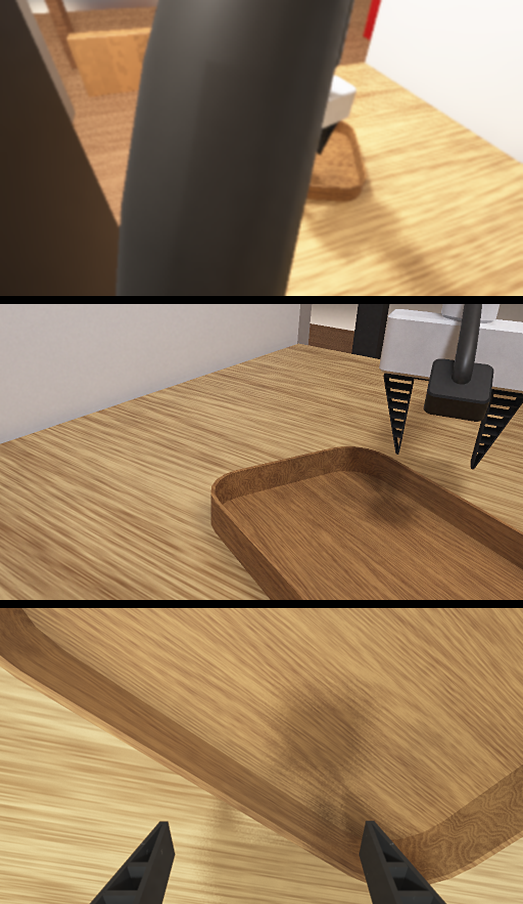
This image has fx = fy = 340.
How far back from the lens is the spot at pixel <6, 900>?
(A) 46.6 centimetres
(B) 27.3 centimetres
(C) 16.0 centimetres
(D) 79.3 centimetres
B
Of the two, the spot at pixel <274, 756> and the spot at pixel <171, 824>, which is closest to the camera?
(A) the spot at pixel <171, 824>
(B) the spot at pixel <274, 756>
B
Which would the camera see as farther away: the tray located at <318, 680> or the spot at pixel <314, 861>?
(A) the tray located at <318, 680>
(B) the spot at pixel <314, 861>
B
